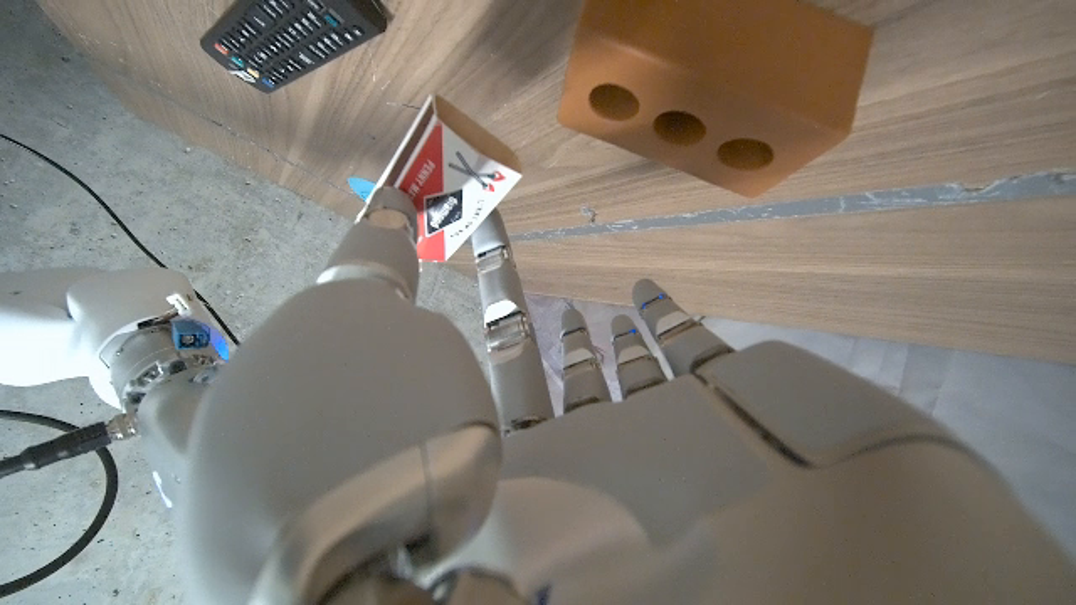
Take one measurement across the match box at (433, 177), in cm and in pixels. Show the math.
True size ~ 3.7 cm
Opposite edges: (399, 147), (484, 221)
Apparent size = sqrt((484 - 399)**2 + (221 - 147)**2) = 113 px
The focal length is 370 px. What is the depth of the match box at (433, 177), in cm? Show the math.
Distance = focal length * true size / apparent size = 370 * 3.7 / 113 = 12.1 cm
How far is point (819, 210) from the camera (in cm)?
23.0
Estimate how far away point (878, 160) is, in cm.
18.0
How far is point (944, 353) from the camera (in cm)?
35.0
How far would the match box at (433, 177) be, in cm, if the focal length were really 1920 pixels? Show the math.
Distance = focal length * true size / apparent size = 1920 * 3.7 / 113 = 62.9 cm
